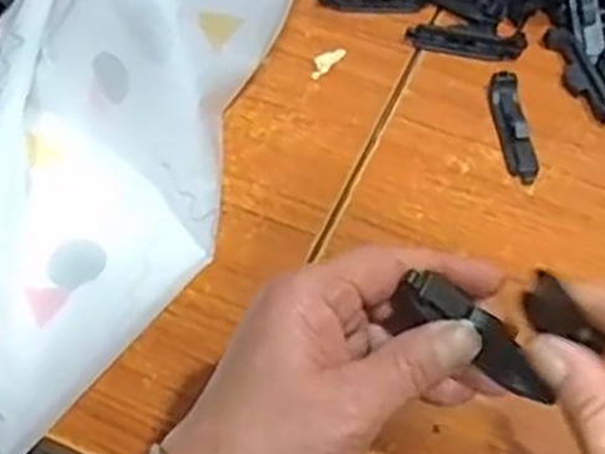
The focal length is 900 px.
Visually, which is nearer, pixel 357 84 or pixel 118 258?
pixel 118 258

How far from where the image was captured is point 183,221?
1.591 feet

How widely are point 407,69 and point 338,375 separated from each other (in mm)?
300

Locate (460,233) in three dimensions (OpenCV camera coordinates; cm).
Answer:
(8.9, 0.4, 50.8)

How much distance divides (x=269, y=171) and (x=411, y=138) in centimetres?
8.9

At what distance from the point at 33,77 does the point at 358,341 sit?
0.274m

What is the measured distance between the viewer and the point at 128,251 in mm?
488

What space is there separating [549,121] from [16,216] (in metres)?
0.317

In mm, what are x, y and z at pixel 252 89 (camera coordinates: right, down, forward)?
(-31, -85, 559)

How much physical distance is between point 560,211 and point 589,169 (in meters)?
0.037

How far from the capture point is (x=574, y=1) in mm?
571

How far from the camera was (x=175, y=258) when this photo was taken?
19.01 inches

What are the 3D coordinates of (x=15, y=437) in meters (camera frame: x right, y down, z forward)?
(-0.136, 0.100, 0.433)

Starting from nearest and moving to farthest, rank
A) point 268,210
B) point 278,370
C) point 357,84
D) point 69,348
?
point 278,370, point 69,348, point 268,210, point 357,84

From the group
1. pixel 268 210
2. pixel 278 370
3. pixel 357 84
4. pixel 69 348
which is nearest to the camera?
pixel 278 370

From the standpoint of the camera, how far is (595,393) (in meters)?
0.301

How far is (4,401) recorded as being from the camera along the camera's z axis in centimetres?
43.6

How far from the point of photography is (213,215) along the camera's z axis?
0.488m

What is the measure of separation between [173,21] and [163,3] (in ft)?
0.034

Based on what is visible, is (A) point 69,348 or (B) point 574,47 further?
(B) point 574,47

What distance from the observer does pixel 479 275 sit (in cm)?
35.1

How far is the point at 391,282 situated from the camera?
1.123ft

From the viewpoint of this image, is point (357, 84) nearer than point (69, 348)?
No
